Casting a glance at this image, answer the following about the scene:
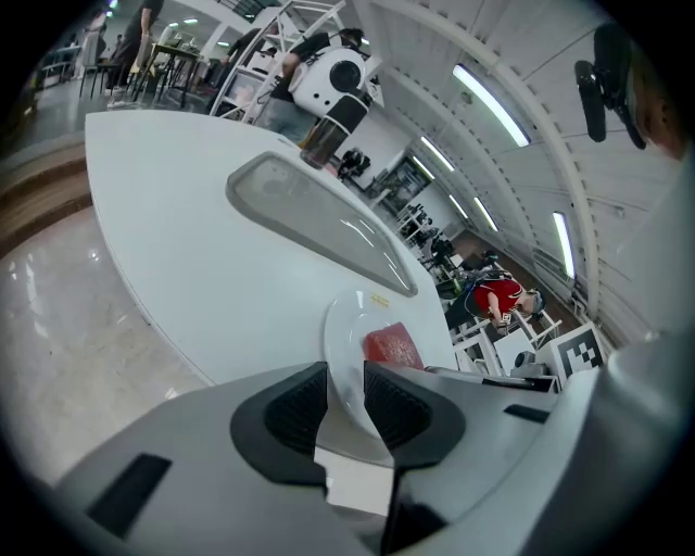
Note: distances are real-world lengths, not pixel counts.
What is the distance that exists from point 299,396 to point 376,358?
0.077m

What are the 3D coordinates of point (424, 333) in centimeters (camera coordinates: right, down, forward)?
(13.1, 9.1, 25.2)

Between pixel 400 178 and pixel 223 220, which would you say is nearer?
pixel 223 220

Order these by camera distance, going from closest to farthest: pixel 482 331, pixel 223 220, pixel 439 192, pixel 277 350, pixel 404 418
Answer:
pixel 404 418, pixel 277 350, pixel 223 220, pixel 482 331, pixel 439 192

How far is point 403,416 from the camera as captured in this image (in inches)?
2.55

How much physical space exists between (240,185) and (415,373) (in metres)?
0.243

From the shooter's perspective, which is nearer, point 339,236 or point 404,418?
point 404,418

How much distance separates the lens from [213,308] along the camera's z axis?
8.2cm

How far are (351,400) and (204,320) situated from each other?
105mm

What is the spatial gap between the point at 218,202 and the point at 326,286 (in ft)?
0.444

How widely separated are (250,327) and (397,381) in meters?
0.091

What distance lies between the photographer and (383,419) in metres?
0.079

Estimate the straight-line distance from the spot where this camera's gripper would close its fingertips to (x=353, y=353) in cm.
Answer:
2.6

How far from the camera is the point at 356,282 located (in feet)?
0.674

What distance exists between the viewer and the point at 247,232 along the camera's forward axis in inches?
5.22

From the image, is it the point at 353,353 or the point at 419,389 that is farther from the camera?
the point at 353,353

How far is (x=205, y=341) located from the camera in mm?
70

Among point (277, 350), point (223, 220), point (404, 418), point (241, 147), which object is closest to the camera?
point (404, 418)

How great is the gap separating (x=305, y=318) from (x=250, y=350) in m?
0.048

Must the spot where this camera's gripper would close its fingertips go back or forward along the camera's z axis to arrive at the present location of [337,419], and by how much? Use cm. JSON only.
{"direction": "back", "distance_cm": 2.3}

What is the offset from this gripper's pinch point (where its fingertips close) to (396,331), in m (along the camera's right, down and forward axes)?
(0.041, -0.003, 0.039)

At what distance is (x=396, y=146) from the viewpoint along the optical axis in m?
4.056

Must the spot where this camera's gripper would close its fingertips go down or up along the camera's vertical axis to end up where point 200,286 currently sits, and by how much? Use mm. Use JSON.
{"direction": "up", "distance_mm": 49}

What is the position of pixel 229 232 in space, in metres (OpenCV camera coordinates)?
(-0.097, -0.039, 0.120)

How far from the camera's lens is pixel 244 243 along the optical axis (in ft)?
0.411

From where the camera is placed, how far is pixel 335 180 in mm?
481

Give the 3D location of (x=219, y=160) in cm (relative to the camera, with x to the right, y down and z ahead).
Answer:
(-17.0, -16.1, 16.2)
